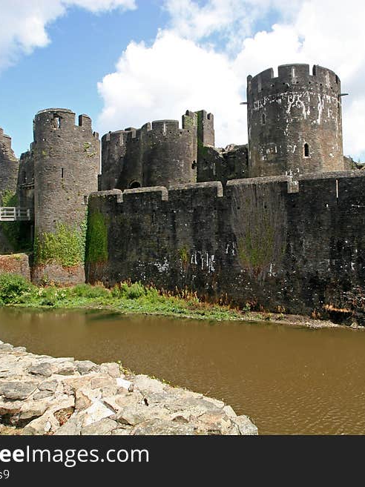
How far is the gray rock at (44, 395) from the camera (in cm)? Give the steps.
Opposite edges: (32, 397), (53, 392)
True size ~ 29.3 cm
Size in the image = sqrt((53 - 32)**2 + (397 - 392)**2) = 22 px
Focal length ~ 400 px
Distance from the camera = focal length * true size / size in the image = 400 * 29.3 / 22 = 532.7 cm
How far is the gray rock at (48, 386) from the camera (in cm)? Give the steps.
Opposite edges: (38, 386), (57, 386)
True size ~ 26.9 cm
Size in the image = 57 - 38 = 19 px
Distance from the camera = focal length * true size / size in the image = 400 * 26.9 / 19 = 566.3 cm
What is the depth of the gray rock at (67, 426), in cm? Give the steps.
Opposite edges: (54, 432), (80, 432)
True size ~ 29.5 cm
Size in the image = 80 - 54 = 26 px
Distance from the camera = focal length * true size / size in the image = 400 * 29.5 / 26 = 453.8 cm
